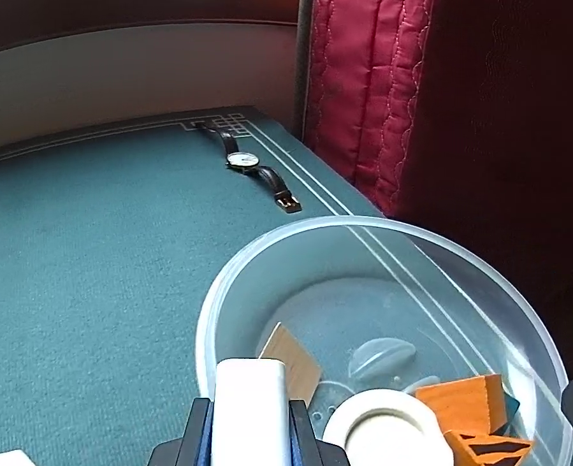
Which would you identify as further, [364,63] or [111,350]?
[364,63]

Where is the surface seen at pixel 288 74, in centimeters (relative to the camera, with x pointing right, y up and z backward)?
(0.7, 23.1, -54.1)

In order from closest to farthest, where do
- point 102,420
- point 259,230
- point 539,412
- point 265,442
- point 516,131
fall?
point 265,442, point 102,420, point 539,412, point 259,230, point 516,131

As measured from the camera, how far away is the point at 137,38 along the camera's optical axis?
16.03 inches

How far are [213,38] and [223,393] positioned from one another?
47.0 centimetres

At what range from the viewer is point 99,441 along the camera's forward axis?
154 mm

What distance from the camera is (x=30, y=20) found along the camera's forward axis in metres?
0.323

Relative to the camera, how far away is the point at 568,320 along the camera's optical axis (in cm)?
126.4

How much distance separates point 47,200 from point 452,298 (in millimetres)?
347

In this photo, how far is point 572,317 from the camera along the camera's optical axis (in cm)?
128.5

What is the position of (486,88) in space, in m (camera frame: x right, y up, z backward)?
(0.192, 0.146, -0.326)

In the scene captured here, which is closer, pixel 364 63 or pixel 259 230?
pixel 259 230

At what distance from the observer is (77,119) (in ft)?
1.384

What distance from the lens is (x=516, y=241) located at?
51.5 centimetres

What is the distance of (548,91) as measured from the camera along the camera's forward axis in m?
0.360

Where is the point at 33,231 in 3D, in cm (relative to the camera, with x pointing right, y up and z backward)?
(-20.1, 1.0, -27.0)

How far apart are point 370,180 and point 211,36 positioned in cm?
27.1

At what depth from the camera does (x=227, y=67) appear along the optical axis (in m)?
0.491

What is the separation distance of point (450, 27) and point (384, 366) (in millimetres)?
277

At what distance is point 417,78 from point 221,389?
1.007 feet

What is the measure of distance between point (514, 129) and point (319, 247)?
27.9 centimetres

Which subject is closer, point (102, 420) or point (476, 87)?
point (102, 420)

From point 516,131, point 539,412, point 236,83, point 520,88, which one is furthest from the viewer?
point 236,83
